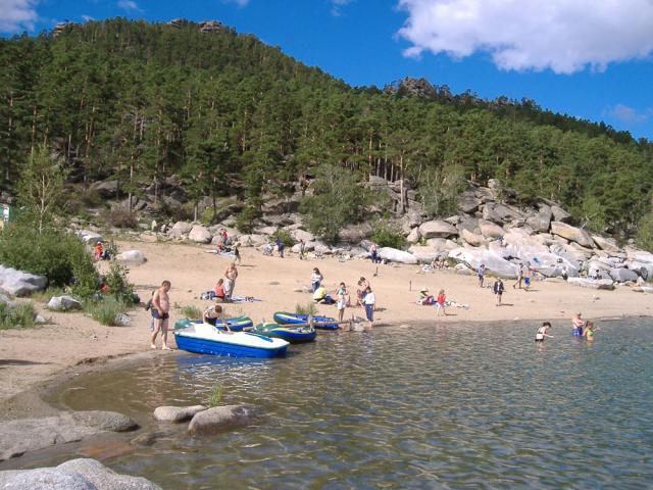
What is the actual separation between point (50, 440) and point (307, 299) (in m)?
18.5

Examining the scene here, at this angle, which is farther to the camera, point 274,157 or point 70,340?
point 274,157

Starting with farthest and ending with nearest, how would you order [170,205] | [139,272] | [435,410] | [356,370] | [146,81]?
[146,81] > [170,205] > [139,272] > [356,370] > [435,410]

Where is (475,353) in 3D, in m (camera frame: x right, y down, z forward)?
(4.95, 3.60, 17.70)

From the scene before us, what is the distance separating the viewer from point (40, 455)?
754 centimetres

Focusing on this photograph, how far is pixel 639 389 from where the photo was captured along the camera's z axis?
13.6 metres

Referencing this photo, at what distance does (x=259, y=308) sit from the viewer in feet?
76.1

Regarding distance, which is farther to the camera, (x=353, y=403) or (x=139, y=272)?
(x=139, y=272)

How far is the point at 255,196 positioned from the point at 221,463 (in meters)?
45.5

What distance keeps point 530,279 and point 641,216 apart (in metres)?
43.7

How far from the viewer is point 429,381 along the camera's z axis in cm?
1364

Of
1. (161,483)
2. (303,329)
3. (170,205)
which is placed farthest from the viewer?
(170,205)

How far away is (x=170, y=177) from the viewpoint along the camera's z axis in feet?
202

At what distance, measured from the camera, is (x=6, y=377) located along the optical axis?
36.7 feet

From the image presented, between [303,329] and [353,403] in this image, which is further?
[303,329]

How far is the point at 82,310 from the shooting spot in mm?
18375

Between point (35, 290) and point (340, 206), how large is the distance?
31730 mm

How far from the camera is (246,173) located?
188ft

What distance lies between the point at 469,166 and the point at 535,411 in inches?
2316

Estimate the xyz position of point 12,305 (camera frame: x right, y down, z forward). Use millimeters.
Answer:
(-9346, 1808, 15930)

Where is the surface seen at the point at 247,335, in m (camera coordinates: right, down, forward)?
(-2.37, 2.71, 16.03)

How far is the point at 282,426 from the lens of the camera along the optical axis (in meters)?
9.76

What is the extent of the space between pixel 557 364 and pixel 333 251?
2910cm
